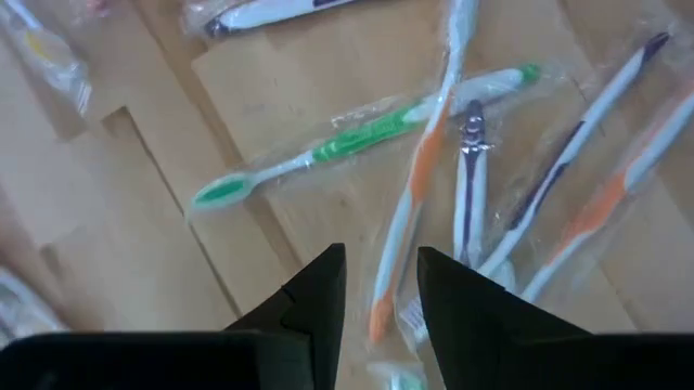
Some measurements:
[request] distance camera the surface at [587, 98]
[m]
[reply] 0.170
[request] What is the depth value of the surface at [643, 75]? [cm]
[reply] 16.9
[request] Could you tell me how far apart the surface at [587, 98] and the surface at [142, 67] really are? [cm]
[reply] 23.2
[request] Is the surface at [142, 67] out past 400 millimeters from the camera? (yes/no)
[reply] no
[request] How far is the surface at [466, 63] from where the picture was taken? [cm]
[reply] 17.6
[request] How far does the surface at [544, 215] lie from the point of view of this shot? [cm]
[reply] 16.6
